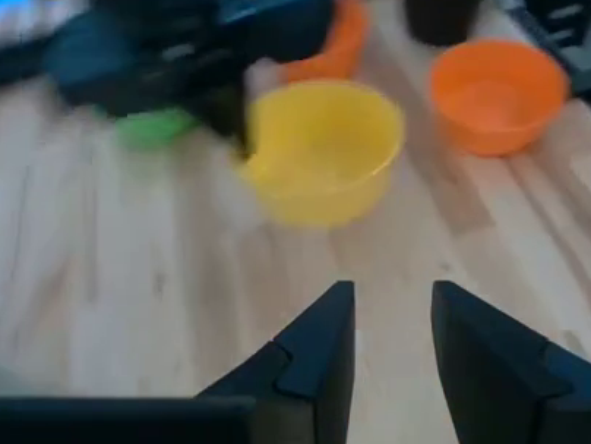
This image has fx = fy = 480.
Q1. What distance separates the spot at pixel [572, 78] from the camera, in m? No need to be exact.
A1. 0.44

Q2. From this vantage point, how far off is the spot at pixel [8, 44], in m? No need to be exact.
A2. 0.64

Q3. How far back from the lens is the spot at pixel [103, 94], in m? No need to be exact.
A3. 0.25

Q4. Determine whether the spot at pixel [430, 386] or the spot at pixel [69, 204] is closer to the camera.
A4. spot at pixel [430, 386]

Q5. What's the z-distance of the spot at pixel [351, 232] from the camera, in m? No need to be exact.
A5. 0.40

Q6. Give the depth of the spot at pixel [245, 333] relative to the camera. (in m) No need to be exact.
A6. 0.37

